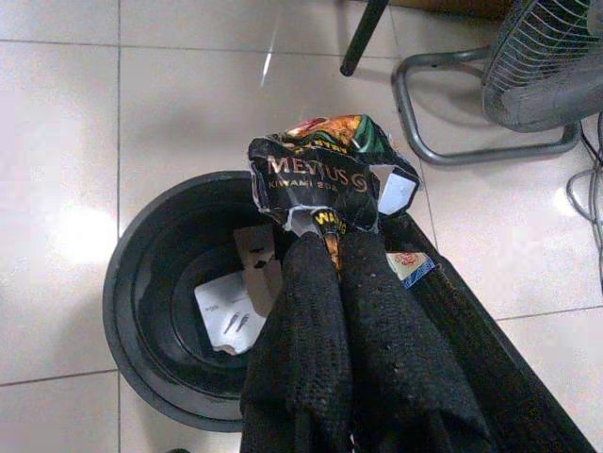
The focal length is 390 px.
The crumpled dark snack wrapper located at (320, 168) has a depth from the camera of 115mm.
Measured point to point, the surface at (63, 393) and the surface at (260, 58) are 650mm apart.
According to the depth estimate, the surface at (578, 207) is 838mm from the camera.
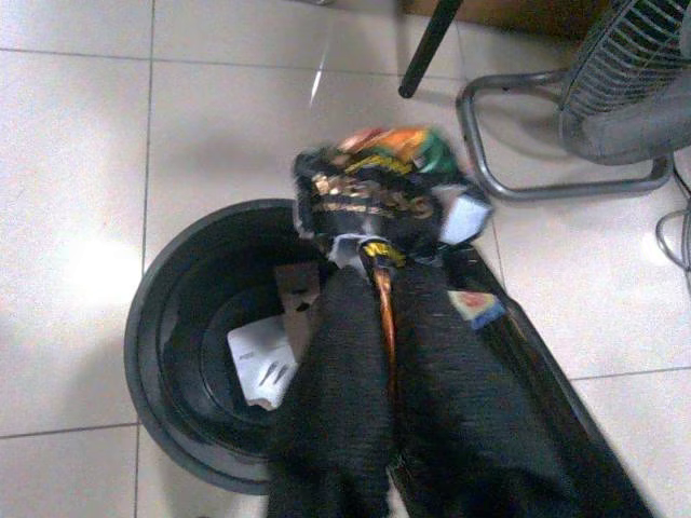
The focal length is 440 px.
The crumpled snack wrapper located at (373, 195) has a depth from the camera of 104mm.
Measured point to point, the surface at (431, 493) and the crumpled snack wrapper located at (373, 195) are 65mm apart.
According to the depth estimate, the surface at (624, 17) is 448mm from the camera.
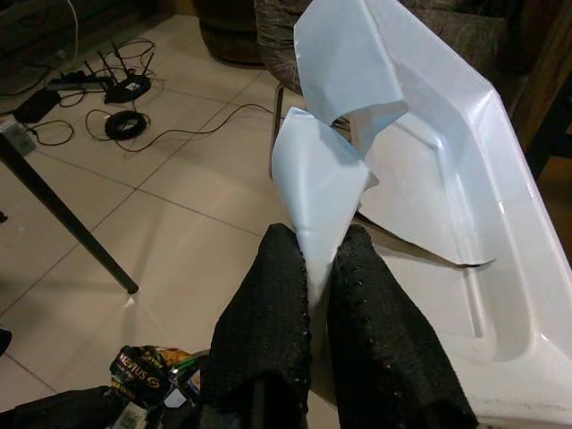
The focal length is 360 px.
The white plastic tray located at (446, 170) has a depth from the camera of 214mm.
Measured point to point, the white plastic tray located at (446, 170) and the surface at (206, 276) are 787mm apart.
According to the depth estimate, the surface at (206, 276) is 917mm from the camera.
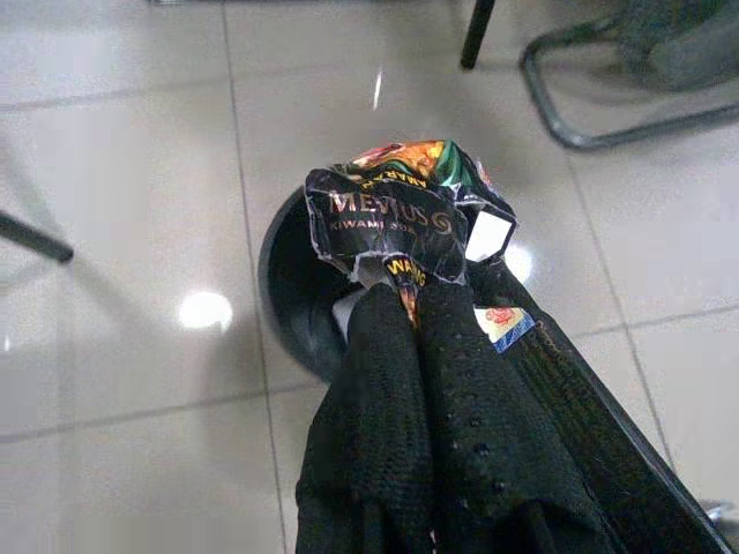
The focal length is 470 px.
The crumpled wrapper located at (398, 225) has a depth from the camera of 108mm.
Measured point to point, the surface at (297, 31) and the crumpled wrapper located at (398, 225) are 906mm apart.
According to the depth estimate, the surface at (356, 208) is 109mm from the camera.
